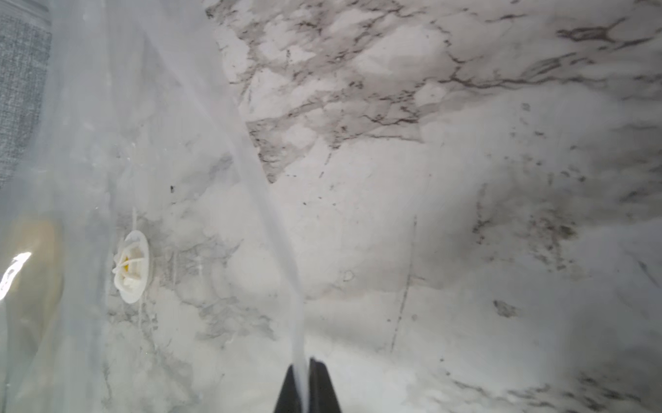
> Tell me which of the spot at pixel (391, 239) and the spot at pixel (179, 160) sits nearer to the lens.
spot at pixel (391, 239)
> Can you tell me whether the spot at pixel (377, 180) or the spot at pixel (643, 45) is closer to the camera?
spot at pixel (643, 45)
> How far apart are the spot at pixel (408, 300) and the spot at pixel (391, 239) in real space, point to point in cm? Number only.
2.5
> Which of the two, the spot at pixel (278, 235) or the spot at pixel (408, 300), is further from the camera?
spot at pixel (278, 235)
